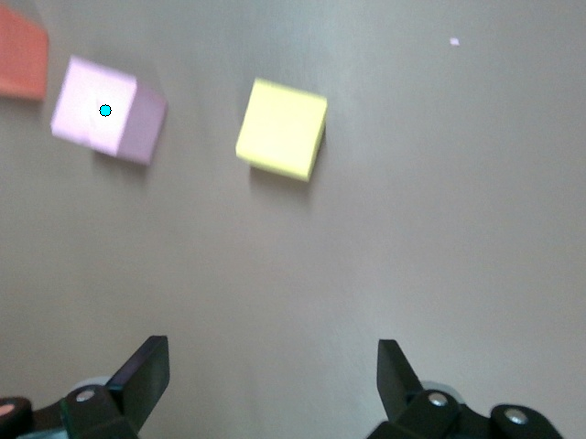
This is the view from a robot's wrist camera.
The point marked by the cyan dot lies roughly 24.7 centimeters from the fingertips.
